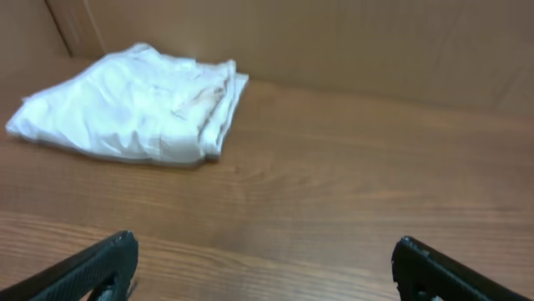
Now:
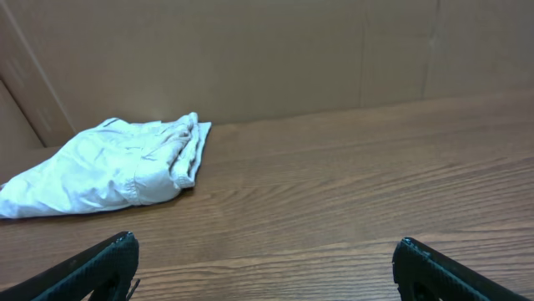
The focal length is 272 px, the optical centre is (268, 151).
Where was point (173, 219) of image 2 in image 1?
[193, 187]
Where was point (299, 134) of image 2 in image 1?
[341, 117]
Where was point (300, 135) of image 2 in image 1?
[343, 119]
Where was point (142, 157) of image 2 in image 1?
[171, 112]
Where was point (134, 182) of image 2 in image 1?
[159, 139]
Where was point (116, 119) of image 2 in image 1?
[148, 47]
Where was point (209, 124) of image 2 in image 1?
[246, 77]
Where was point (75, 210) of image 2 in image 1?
[94, 150]
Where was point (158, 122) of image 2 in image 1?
[193, 61]
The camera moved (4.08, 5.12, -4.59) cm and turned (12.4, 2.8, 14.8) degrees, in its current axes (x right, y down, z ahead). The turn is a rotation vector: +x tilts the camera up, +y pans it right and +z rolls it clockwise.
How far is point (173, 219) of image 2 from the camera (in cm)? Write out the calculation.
In image 1: (193, 187)
Lens distortion: small
With the camera's turn undone = (193, 187) rotated by (-12.4, -2.8, -14.8) degrees = (194, 272)
Parallax in y = 272 − 219 = 53 px
Pixels from centre = 272 − 151 = 121 px
Depth = (focal length × move down − pixels from centre × move ahead) ÷ parallax = (272 × 5.12 − 121 × (-4.59)) ÷ 53 = (1392.64 − (-555.39)) ÷ 53 = 1948.03 ÷ 53 = 36.8 cm
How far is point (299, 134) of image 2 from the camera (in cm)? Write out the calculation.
In image 1: (341, 117)
Lens distortion: small
With the camera's turn undone = (341, 117) rotated by (-12.4, -2.8, -14.8) degrees = (323, 160)
Parallax in y = 160 − 134 = 26 px
Pixels from centre = 160 − 151 = 9 px
Depth = (focal length × move down − pixels from centre × move ahead) ÷ parallax = (272 × 5.12 − 9 × (-4.59)) ÷ 26 = (1392.64 − (-41.31)) ÷ 26 = 1433.95 ÷ 26 = 55.2 cm
